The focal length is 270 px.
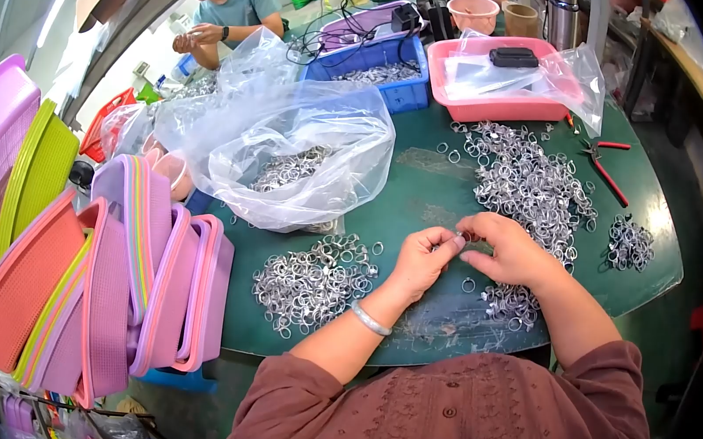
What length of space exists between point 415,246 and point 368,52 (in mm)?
503

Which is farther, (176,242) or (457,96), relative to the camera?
(457,96)

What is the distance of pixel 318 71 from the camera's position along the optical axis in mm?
625

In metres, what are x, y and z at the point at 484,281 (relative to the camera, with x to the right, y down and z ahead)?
(0.190, 0.090, 0.343)

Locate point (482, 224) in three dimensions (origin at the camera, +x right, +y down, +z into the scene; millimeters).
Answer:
(152, 8, 287)

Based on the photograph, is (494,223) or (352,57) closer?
(494,223)

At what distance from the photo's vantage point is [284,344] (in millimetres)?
403

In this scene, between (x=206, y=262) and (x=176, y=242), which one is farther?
(x=206, y=262)

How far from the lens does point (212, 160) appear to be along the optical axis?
15.37 inches

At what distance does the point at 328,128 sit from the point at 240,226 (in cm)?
29.3

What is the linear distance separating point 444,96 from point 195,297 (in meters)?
0.558

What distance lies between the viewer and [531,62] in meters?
0.388

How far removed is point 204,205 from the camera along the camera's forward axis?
60.9 cm

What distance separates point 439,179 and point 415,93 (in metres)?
0.181

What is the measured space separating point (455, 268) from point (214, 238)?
0.399 meters

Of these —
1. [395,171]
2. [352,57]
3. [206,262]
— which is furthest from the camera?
[352,57]

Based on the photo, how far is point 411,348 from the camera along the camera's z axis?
34.5 centimetres

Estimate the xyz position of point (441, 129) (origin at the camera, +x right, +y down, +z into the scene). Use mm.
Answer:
(177, -170, 479)

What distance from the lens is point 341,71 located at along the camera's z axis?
61.2 centimetres

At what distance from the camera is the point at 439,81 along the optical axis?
452 millimetres

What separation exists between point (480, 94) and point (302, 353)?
19.58 inches

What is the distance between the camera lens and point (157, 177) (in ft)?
1.109

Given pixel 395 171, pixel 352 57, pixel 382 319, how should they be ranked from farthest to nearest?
1. pixel 352 57
2. pixel 395 171
3. pixel 382 319
